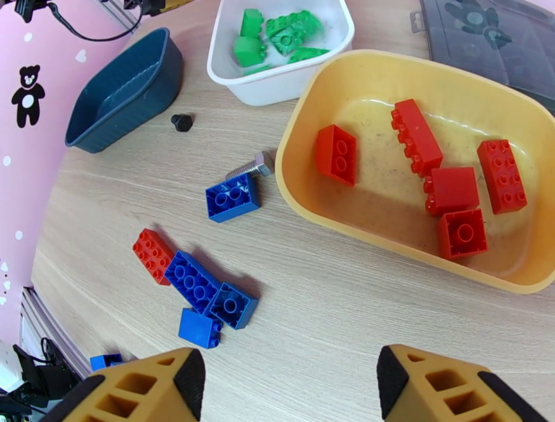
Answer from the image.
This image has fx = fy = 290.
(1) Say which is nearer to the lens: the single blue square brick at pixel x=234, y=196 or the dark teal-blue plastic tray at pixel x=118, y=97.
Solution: The single blue square brick.
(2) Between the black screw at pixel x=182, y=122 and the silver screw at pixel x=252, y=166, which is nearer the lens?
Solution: The silver screw.
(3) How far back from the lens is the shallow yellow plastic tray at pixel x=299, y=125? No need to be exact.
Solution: Approximately 23 centimetres.
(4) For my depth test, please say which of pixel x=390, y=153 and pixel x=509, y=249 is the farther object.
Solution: Pixel x=390, y=153.
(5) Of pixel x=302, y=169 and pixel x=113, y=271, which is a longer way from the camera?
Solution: Pixel x=113, y=271.
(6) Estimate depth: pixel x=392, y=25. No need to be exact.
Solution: Approximately 30 centimetres.
